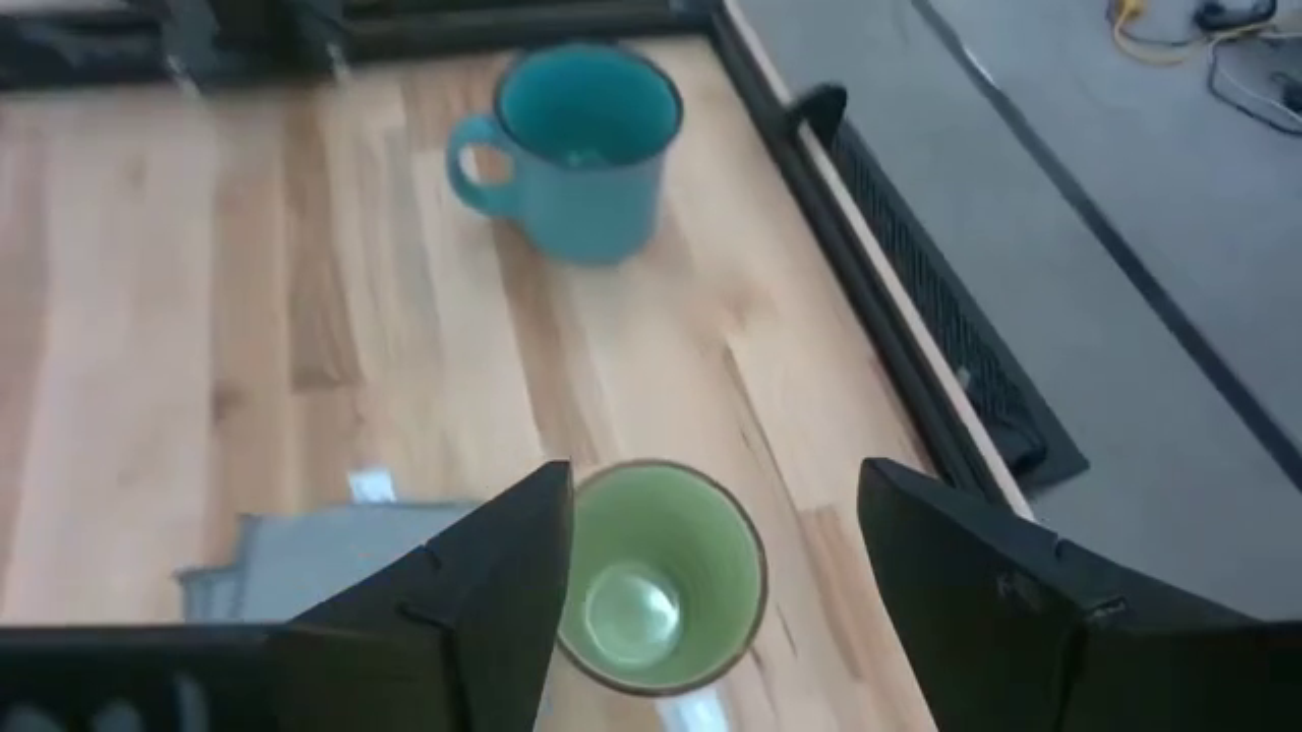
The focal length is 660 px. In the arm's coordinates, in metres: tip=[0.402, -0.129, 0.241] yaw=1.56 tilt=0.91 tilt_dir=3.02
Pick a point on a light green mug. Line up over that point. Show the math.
Light green mug: at (652, 590)
Spot straight below the gripper: (604, 672)
Offset right in the picture ~ 0.024 m
Offset up in the picture ~ 0.040 m
Picture right, in the arm's axes = (cos(yaw), sin(yaw)) = (cos(1.56), sin(1.56)) = (0.011, 1.000)
Picture up, in the arm's axes = (-sin(yaw), cos(yaw)) = (-1.000, 0.011)
Move = offset right * picture right + offset up * picture up = 0.024 * (0.011, 1.000) + 0.040 * (-1.000, 0.011) = (-0.040, 0.024) m
Goal = tip + move = (0.402, -0.129) + (-0.040, 0.024) = (0.362, -0.105) m
Length of the move = sqrt((-0.040)**2 + 0.024**2) = 0.047 m
Lined up already (within 0.02 m)? 0.047 >= 0.02, so no
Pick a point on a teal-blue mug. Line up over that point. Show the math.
Teal-blue mug: at (580, 141)
Spot straight below the gripper: (604, 672)
Offset right in the picture ~ -0.032 m
Offset up in the picture ~ 0.321 m
Picture right, in the arm's axes = (cos(yaw), sin(yaw)) = (cos(1.56), sin(1.56)) = (0.011, 1.000)
Picture up, in the arm's axes = (-sin(yaw), cos(yaw)) = (-1.000, 0.011)
Move = offset right * picture right + offset up * picture up = -0.032 * (0.011, 1.000) + 0.321 * (-1.000, 0.011) = (-0.321, -0.028) m
Goal = tip + move = (0.402, -0.129) + (-0.321, -0.028) = (0.081, -0.157) m
Length of the move = sqrt((-0.321)**2 + (-0.028)**2) = 0.322 m
Lined up already (within 0.02 m)? 0.322 >= 0.02, so no
